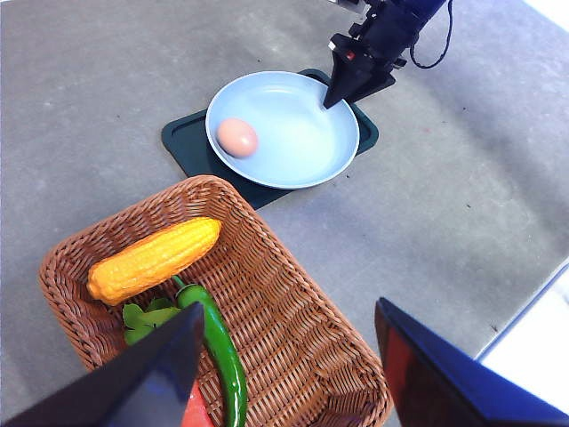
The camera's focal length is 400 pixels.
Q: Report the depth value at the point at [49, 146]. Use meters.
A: 0.498 meters.
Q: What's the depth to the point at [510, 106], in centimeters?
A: 67.4 centimeters.
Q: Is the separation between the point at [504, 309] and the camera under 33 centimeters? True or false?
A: False.
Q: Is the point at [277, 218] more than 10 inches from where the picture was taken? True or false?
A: True.
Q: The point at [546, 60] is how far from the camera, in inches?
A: 30.0 inches.
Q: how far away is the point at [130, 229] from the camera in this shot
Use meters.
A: 0.405 meters.
